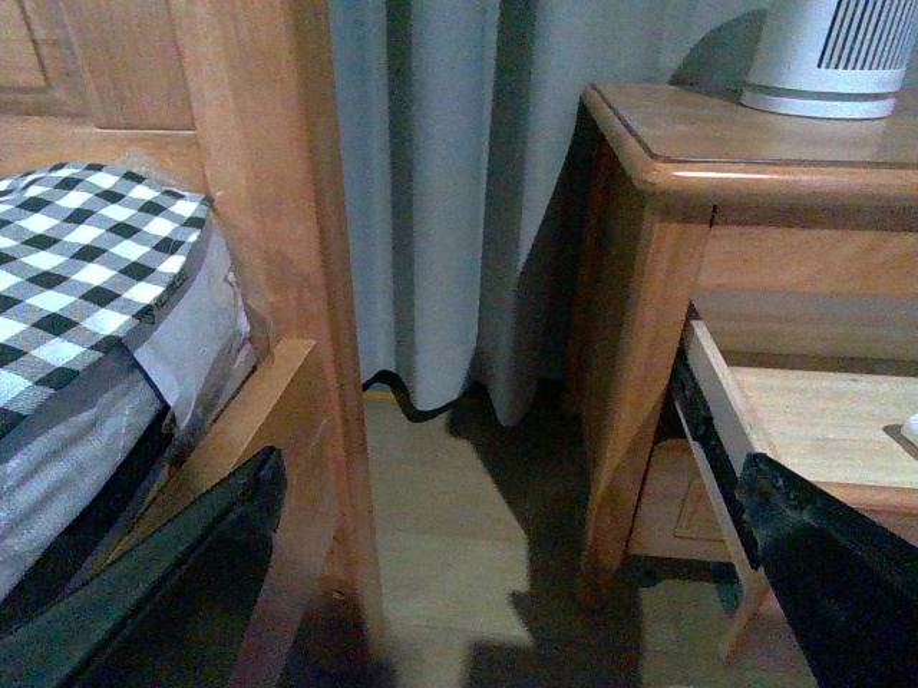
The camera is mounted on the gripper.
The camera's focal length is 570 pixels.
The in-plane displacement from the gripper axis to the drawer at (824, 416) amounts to 24.0 centimetres to the right and 16.2 centimetres down.
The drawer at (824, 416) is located 37.3 centimetres from the end effector's fingertips.
